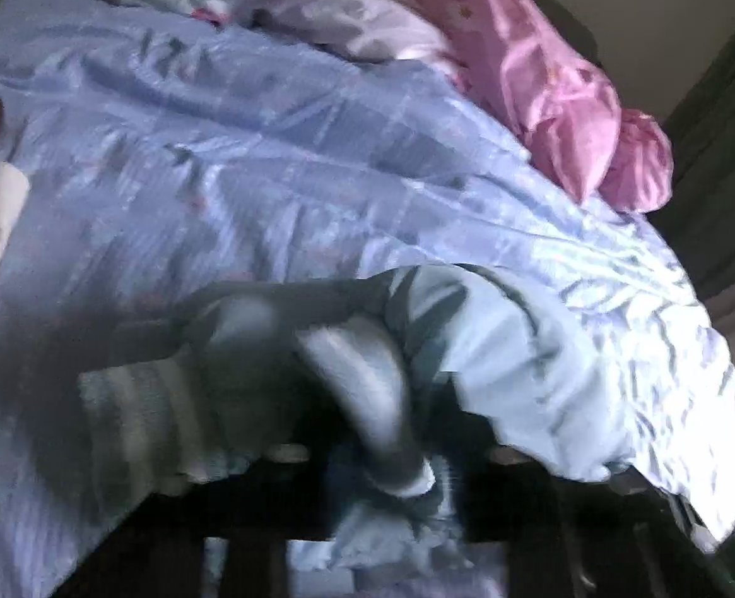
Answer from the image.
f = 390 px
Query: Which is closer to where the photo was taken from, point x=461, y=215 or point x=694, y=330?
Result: point x=461, y=215
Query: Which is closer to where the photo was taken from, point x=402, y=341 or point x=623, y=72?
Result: point x=402, y=341
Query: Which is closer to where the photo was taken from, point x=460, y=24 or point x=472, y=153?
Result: point x=472, y=153
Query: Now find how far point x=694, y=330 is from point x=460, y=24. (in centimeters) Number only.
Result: 73.9
